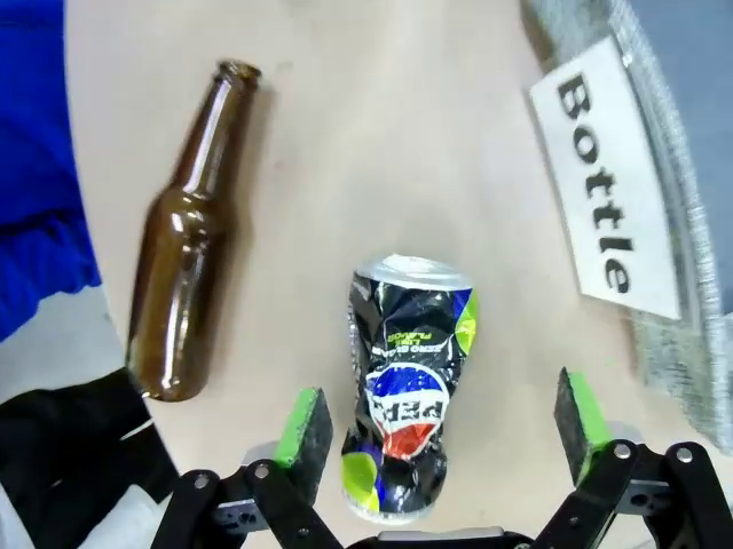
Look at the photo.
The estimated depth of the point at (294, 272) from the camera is 22 cm.
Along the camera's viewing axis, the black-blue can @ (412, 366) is 17 cm out.
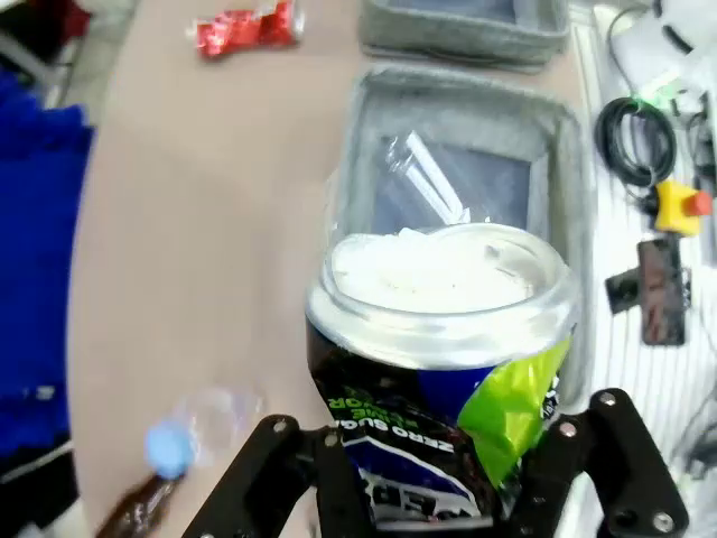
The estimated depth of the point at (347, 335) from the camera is 9 cm.
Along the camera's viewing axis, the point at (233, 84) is 40 cm out.
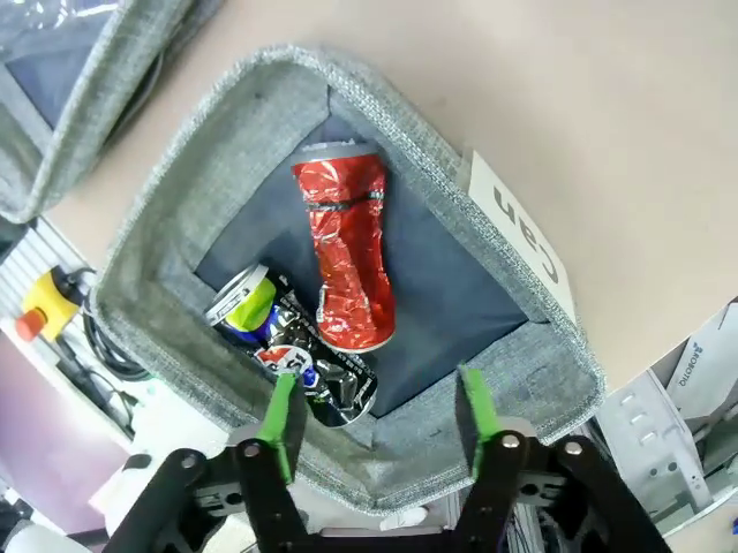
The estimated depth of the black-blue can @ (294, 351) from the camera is 27 cm.
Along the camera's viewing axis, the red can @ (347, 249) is 24 cm out.
